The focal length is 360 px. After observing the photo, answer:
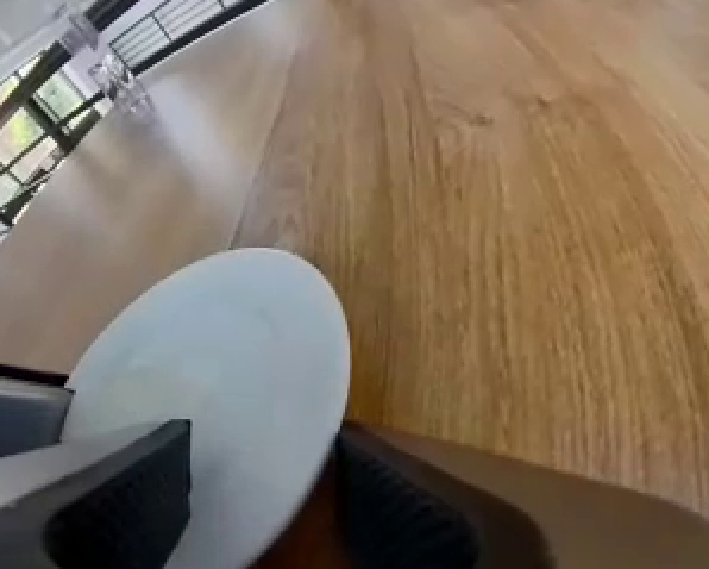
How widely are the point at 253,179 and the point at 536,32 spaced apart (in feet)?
0.68

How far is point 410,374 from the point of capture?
116mm

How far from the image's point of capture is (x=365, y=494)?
88mm

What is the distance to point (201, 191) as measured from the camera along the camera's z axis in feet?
0.73

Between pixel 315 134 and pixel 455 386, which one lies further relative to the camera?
pixel 315 134

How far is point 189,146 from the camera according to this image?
0.910 feet

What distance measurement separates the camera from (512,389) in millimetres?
104

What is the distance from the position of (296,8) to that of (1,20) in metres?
5.58

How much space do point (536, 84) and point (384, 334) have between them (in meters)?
0.15

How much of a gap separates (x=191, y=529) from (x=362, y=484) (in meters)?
0.05

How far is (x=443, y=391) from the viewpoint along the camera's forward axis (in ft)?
0.36

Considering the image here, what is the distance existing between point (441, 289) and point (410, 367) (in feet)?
0.10

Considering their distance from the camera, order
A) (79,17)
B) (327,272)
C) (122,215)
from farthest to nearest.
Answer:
(79,17)
(122,215)
(327,272)

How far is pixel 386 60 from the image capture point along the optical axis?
0.24 m

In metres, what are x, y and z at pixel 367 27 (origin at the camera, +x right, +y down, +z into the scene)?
(0.023, -0.237, 0.293)

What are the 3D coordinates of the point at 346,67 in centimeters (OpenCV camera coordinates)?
(0.0, -16.8, 25.5)

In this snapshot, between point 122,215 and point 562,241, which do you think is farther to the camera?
point 122,215

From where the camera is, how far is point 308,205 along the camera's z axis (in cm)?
17.6

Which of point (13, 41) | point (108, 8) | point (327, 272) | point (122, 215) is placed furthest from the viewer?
point (13, 41)

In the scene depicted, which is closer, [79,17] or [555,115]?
[555,115]

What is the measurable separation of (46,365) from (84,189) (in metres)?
0.27

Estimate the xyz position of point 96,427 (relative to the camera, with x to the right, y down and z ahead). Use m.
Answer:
(-0.095, 0.058, 0.111)

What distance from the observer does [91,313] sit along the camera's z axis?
186mm
